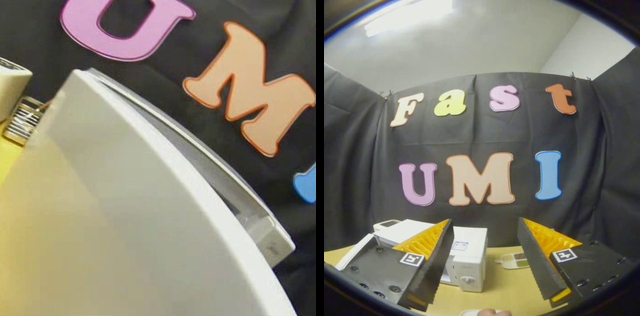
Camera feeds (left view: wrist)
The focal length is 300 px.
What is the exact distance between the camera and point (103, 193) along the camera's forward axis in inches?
7.73

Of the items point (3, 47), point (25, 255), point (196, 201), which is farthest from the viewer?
point (3, 47)

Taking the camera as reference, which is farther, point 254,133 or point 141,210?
point 254,133

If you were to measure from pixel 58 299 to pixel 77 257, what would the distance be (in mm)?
38

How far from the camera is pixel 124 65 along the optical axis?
0.727 meters

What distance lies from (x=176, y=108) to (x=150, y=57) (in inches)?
6.15

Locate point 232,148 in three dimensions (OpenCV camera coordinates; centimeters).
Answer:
(21.6, -3.8, 82.4)

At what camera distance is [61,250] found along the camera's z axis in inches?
7.82

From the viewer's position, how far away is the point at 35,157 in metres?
0.304

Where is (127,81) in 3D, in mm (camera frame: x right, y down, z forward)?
(-60, -219, 740)

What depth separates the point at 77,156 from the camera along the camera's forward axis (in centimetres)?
24.2

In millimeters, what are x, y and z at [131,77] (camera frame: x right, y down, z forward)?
(-49, -229, 738)

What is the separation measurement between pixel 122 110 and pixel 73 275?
142 millimetres

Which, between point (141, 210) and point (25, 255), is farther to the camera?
point (25, 255)

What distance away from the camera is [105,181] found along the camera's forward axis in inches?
7.90

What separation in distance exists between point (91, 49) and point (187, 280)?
706mm

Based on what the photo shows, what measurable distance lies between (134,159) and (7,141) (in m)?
0.487

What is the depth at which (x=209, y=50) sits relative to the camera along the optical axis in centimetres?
73.3

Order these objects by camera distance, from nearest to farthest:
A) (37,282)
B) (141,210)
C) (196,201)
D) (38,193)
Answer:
(196,201) < (141,210) < (37,282) < (38,193)

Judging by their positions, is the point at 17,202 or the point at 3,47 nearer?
the point at 17,202

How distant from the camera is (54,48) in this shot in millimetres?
693

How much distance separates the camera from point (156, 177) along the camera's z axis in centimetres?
17.0

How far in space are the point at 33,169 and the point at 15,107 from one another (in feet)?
1.313
